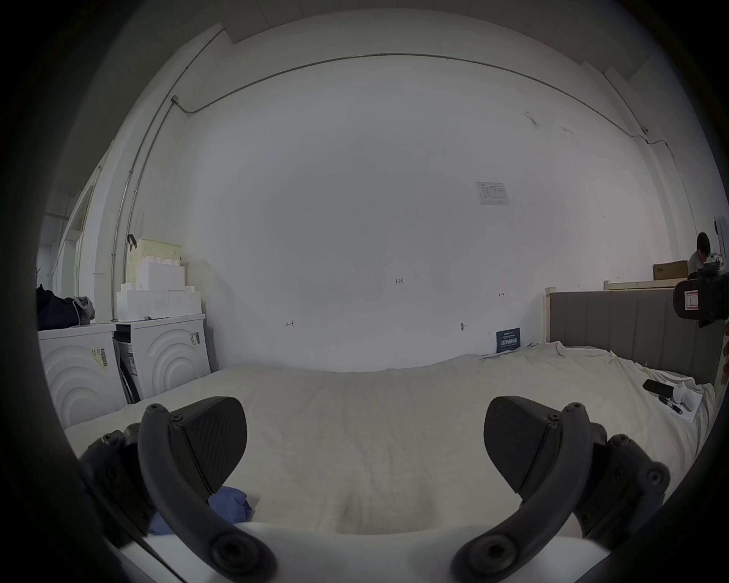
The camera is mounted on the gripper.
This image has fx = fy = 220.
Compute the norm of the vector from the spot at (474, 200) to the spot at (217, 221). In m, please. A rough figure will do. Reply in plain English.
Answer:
Straight-line distance, the spot at (474, 200) to the spot at (217, 221): 1.75 metres.
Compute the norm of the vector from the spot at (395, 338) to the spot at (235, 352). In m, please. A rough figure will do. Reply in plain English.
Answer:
Straight-line distance, the spot at (395, 338) to the spot at (235, 352): 1.04 metres.
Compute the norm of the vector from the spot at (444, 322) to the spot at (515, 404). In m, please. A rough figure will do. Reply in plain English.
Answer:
Straight-line distance, the spot at (444, 322) to the spot at (515, 404): 1.15 metres.
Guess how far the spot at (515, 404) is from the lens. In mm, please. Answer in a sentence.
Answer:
In this image, the depth of the spot at (515, 404) is roughly 64 millimetres.
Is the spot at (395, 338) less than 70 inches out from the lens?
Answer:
yes
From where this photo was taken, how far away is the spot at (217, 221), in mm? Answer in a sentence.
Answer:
Relative to the camera, the spot at (217, 221) sits at a depth of 1276 millimetres.
